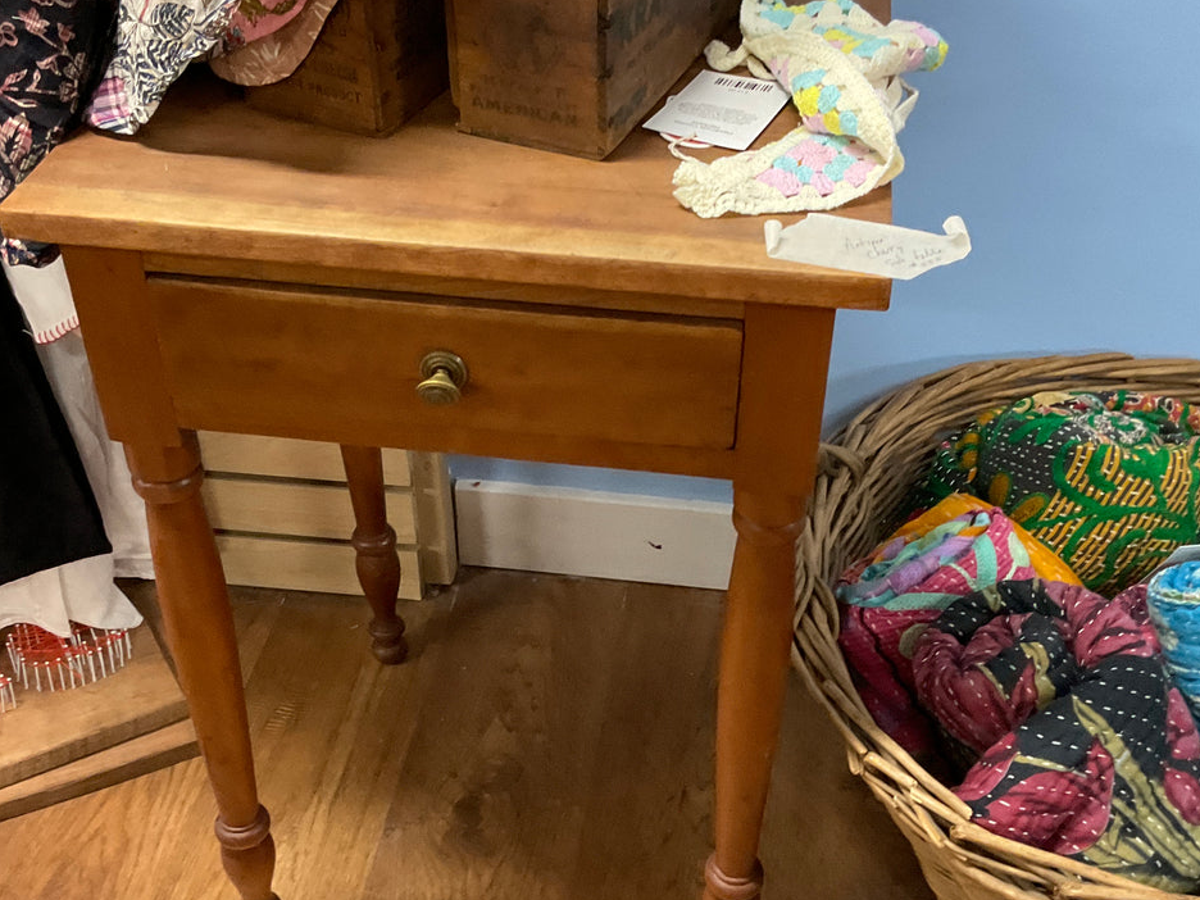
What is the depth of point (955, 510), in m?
1.148
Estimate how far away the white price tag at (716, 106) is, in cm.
81.4
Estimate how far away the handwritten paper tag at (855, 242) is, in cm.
69.5
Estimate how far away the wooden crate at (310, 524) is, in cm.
138.0
